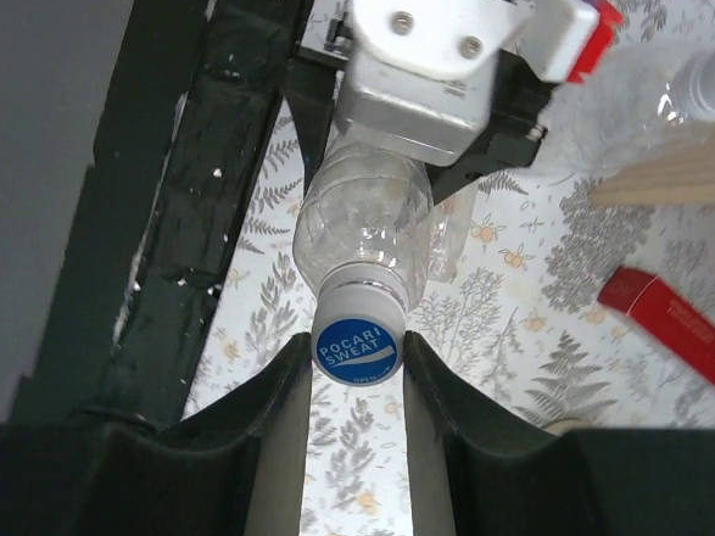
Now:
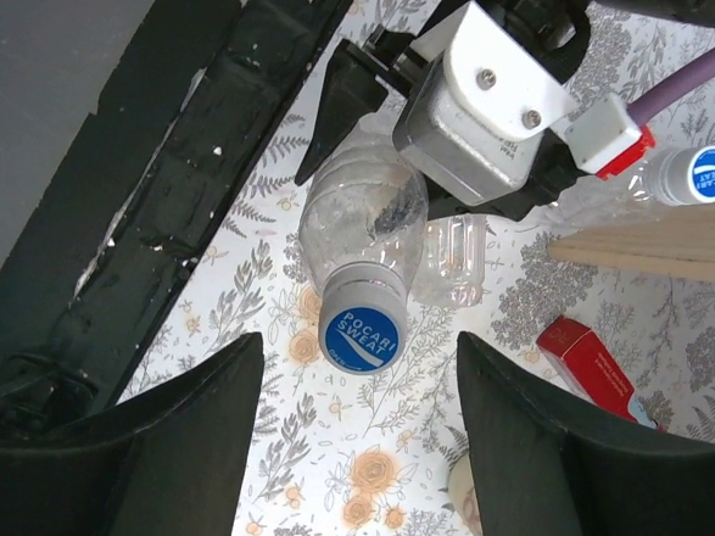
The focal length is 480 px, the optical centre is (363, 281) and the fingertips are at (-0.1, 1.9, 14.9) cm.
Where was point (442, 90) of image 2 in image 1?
[358, 52]
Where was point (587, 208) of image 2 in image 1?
[615, 146]
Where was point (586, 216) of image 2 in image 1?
[618, 155]
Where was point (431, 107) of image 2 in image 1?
[350, 75]
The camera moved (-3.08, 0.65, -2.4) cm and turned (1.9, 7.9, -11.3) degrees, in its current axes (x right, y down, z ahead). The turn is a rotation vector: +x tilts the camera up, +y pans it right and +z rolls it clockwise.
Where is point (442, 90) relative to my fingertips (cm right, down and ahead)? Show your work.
Same point in image 1: (358, 52)
Lens distortion: small
Without the rotation = (358, 52) rotated by (-1.9, -7.9, 11.3) degrees = (336, 67)
Shift in x = 336 - 442 = -106 px
Pixels from centre = 336 - 363 = -27 px
Depth = (focal length * move right - pixels from centre * move ahead) / shift = (480 * (-3.08) - (-27) * (-2.4)) / (-106) = (-1478.4 - 64.8) / (-106) = -1543.2 / (-106) = 14.6 cm
Right of the camera = (x - centre x) * depth / focal length = (442 - 363) * 14.6 / 480 = 2.4 cm
Down from the camera = (y - centre y) * depth / focal length = (90 - 281) * 14.6 / 480 = -5.8 cm
From the fingertips = (right, down, depth) - fingertips = (2.4, -5.8, 14.6) - (-0.1, 1.9, 14.9) = (2.5, -7.7, -0.3) cm
Is that point where the fingertips would close? no
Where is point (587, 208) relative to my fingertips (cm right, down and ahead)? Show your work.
Same point in image 1: (615, 146)
Lens distortion: small
Without the rotation = (615, 146) rotated by (-1.9, -7.9, 11.3) degrees = (553, 213)
Shift in x = 553 - 587 = -34 px
Pixels from centre = 553 - 363 = 190 px
Depth = (focal length * move right - pixels from centre * move ahead) / shift = (480 * (-3.08) - 190 * (-2.4)) / (-34) = (-1478.4 - (-456)) / (-34) = -1022.4 / (-34) = 30.1 cm
Right of the camera = (x - centre x) * depth / focal length = (587 - 363) * 30.1 / 480 = 14.0 cm
Down from the camera = (y - centre y) * depth / focal length = (208 - 281) * 30.1 / 480 = -4.6 cm
From the fingertips = (right, down, depth) - fingertips = (14.0, -4.6, 30.1) - (-0.1, 1.9, 14.9) = (14.1, -6.5, 15.2) cm
Is that point where the fingertips would close? no
